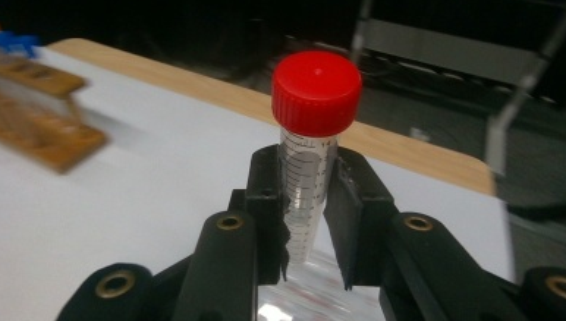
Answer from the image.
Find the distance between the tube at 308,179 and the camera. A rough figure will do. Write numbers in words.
eighty millimetres

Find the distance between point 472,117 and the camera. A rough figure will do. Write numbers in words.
one thousand six hundred forty-eight millimetres

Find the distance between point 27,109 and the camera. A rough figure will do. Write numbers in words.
three hundred sixty-seven millimetres

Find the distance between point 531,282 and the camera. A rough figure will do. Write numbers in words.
fifty-eight millimetres

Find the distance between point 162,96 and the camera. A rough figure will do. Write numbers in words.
four hundred sixty-six millimetres

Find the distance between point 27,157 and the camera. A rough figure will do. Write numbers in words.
three hundred forty-nine millimetres

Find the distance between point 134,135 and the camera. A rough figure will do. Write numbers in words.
three hundred ninety-two millimetres

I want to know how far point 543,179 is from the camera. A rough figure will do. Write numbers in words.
one thousand three hundred thirty-six millimetres

